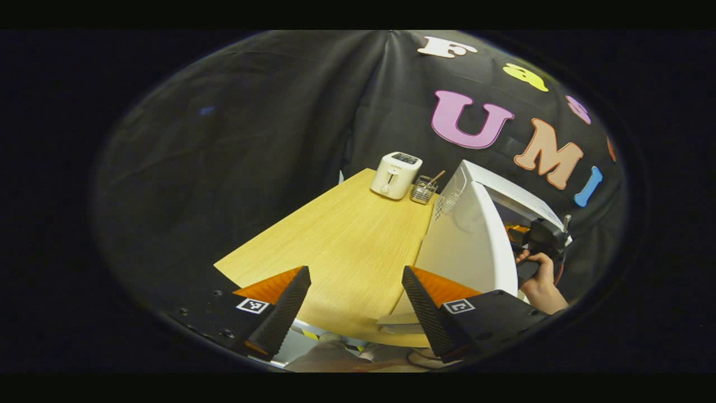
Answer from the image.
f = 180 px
In camera coordinates, the spot at (497, 252) has a depth of 0.134 metres.
The z-distance from the camera to the spot at (376, 98) is 0.592 metres.
The depth of the spot at (307, 125) is 0.538 metres.
The picture puts the spot at (396, 142) at a depth of 0.699 metres.
The distance between the lens and the spot at (449, 316) is 0.063 metres.
The 3D distance between the spot at (307, 125) and the spot at (271, 120) comes to 0.144 metres.
Of the spot at (417, 163) and the spot at (271, 120), the more remote from the camera is the spot at (417, 163).
